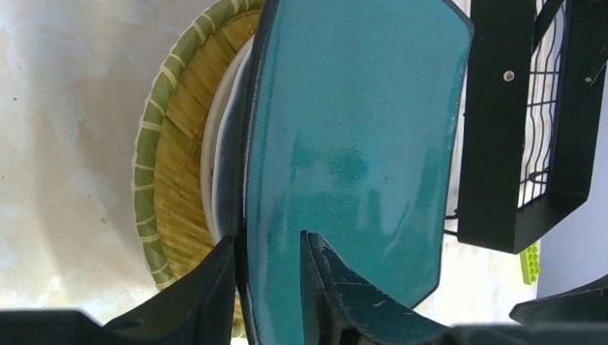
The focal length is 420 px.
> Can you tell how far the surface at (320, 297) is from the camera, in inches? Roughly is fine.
4
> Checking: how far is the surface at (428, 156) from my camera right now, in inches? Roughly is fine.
10
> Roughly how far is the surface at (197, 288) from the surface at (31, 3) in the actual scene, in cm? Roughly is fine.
14
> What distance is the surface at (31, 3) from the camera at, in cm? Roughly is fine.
16
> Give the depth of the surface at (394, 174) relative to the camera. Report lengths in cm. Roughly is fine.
22
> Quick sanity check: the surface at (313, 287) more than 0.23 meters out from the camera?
no
